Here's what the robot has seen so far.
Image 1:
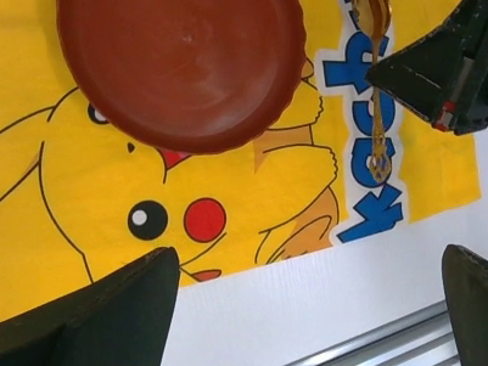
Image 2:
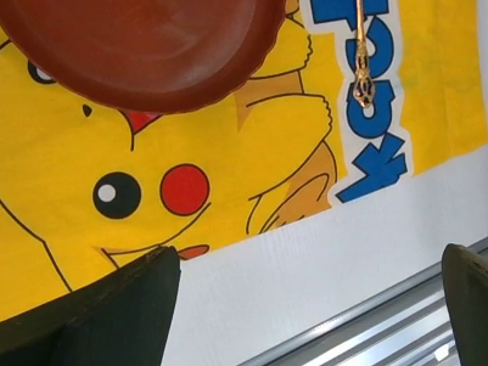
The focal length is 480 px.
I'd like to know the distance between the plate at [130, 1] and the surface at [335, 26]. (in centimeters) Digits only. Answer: 14.5
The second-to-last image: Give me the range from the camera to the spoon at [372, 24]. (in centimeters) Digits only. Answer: 40.0
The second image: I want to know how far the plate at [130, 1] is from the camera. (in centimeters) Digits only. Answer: 29.6
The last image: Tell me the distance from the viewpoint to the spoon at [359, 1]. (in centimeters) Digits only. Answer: 35.1
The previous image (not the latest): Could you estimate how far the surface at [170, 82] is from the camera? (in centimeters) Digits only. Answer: 35.9
